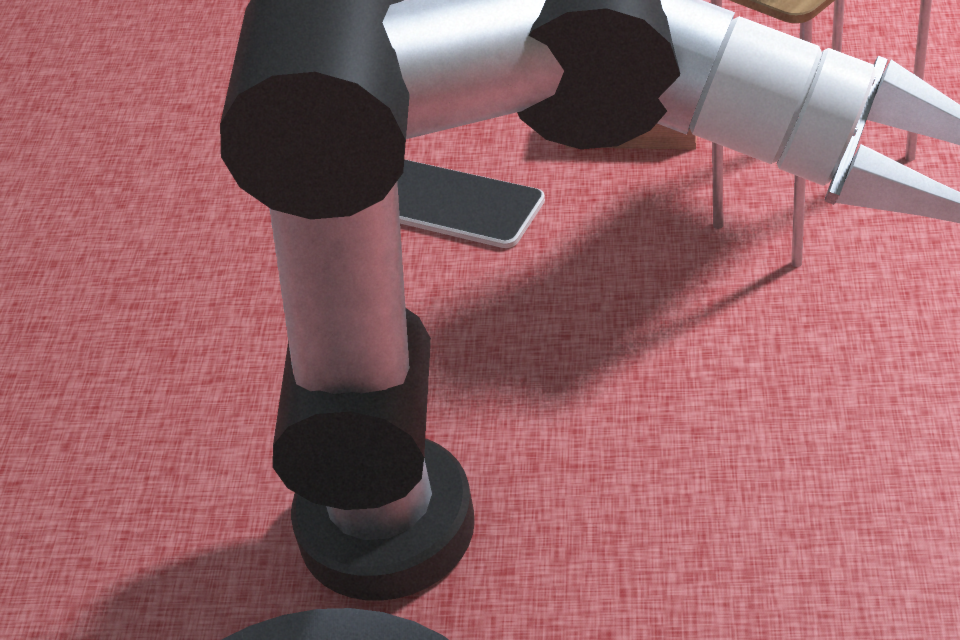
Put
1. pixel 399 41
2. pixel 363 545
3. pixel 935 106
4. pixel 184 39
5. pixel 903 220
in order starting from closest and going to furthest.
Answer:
1. pixel 399 41
2. pixel 935 106
3. pixel 363 545
4. pixel 903 220
5. pixel 184 39

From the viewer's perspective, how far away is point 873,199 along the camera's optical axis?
0.810 meters

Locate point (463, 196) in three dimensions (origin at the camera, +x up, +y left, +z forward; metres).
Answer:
(0.101, 0.013, 1.250)

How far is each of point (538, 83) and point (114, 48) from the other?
0.797 m

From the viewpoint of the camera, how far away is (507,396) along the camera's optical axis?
109.9cm

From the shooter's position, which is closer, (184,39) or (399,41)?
(399,41)

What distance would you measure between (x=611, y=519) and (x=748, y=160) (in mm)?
380

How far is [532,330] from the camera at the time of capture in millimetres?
1144

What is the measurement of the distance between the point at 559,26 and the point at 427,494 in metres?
0.343

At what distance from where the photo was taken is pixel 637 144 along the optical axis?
1.278 metres

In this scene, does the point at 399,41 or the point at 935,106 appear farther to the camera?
the point at 935,106

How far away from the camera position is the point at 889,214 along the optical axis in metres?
1.188

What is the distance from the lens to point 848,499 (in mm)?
1000

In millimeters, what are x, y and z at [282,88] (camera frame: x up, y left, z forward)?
(107, 92, 712)

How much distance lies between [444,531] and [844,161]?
34.9 cm

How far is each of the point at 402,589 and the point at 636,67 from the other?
375 millimetres

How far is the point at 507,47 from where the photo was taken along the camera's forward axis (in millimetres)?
777

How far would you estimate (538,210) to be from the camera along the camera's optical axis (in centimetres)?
123.6

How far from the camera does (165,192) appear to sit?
1.312 m

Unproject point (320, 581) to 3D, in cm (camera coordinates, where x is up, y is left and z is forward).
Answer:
(-17.0, 10.3, 99.6)

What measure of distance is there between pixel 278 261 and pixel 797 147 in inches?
11.17

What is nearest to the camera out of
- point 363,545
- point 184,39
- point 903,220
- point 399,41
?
point 399,41

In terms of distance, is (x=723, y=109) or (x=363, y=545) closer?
(x=723, y=109)
